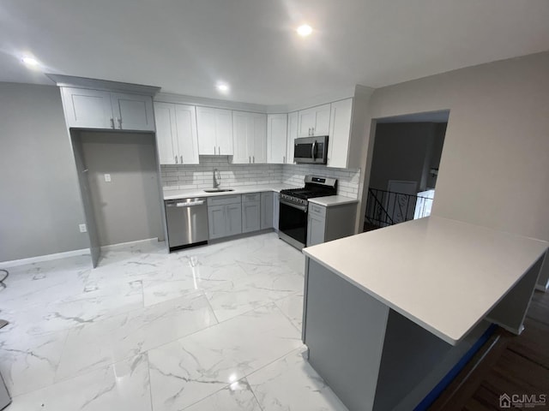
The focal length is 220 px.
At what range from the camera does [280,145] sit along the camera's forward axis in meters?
4.23

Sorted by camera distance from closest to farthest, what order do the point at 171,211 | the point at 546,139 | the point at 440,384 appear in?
the point at 440,384, the point at 546,139, the point at 171,211

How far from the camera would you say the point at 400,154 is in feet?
20.4

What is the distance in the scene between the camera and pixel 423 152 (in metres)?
6.15

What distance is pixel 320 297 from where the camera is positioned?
1.53 meters

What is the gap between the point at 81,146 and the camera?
10.4ft

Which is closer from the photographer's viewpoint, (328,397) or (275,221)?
(328,397)

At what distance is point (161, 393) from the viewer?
1.52 meters

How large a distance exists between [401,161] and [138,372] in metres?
6.94

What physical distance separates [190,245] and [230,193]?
1111 mm

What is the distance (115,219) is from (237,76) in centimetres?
300

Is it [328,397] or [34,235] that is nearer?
[328,397]

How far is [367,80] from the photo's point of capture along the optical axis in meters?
2.67

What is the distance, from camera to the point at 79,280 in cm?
281

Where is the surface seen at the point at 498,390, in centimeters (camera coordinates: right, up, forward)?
(155, -128, 154)

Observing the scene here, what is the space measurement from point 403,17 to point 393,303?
171 cm

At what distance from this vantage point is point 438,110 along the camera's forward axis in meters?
2.45

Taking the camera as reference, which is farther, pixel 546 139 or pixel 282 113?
pixel 282 113

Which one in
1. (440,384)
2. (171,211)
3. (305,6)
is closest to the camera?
(305,6)

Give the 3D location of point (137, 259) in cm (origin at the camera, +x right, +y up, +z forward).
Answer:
(-206, -82, 336)

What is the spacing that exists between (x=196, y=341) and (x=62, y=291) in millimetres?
1919

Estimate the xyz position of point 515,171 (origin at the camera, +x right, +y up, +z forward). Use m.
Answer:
(2.20, 0.31, 2.03)

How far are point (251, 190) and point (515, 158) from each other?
3.31 metres
